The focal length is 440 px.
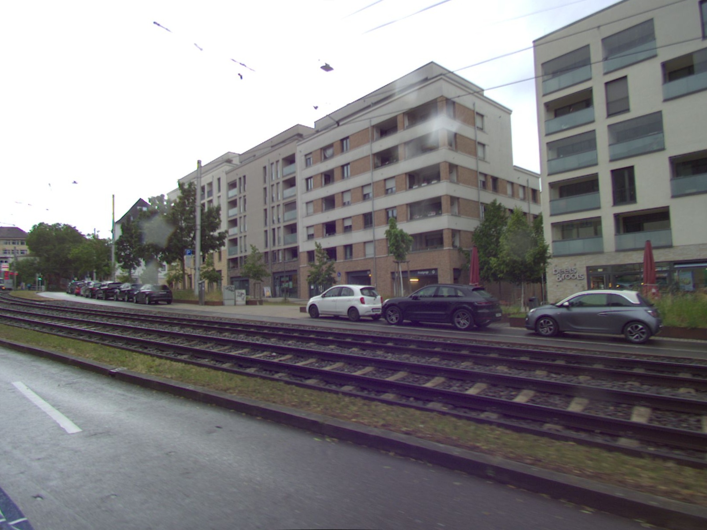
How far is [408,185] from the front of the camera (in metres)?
41.9

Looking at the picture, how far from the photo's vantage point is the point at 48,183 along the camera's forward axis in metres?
25.0

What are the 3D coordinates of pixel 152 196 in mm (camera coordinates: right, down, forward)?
(-18899, -6243, 40462)

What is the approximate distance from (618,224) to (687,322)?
1706 cm

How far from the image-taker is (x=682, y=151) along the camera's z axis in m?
26.9

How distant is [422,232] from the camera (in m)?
42.6

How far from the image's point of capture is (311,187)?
2070 inches

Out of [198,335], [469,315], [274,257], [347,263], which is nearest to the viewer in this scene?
[198,335]

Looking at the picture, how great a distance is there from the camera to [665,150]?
27.3 meters

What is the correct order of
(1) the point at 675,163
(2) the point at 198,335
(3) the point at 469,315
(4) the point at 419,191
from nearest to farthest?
(2) the point at 198,335 < (3) the point at 469,315 < (1) the point at 675,163 < (4) the point at 419,191

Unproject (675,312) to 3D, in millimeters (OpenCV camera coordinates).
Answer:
(10346, 1497, 14757)

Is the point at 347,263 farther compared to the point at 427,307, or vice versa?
the point at 347,263

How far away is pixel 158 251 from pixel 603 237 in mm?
35150

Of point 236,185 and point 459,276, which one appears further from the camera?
point 236,185

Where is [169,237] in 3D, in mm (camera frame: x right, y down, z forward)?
(-15360, -2253, 36032)

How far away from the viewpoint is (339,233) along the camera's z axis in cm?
4811

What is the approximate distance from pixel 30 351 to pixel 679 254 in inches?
1235

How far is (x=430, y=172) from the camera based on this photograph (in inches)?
1666

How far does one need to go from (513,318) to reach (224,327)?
1059cm

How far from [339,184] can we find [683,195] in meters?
30.4

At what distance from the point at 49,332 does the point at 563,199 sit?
30956mm

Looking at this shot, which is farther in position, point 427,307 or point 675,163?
point 675,163

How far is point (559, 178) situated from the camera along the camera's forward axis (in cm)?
3170
